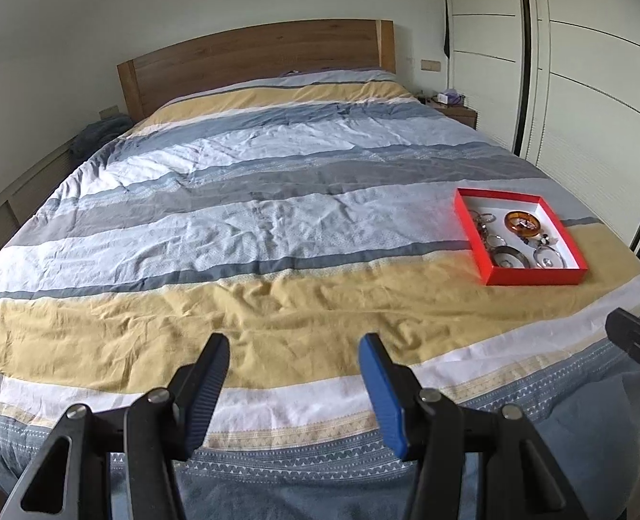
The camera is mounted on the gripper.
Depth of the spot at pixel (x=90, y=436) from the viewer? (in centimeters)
I'd say 5.0 centimeters.
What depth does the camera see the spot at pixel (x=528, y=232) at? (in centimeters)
42.8 centimeters from the camera.
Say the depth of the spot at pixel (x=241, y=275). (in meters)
The depth is 0.397 meters.
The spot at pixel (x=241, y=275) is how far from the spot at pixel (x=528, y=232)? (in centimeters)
I'd say 49.0 centimeters.
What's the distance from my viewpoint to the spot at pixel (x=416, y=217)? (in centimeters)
It's 48.4 centimeters away.
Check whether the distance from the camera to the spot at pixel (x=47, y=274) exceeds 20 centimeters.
Yep
